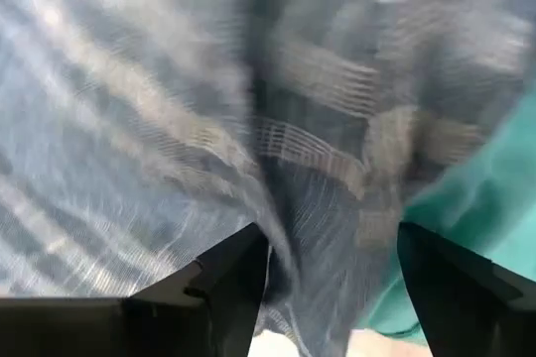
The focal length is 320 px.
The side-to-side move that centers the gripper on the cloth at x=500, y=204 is 54 mm right.
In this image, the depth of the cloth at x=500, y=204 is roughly 104 mm.
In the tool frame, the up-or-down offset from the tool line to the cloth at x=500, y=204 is 12 mm up.
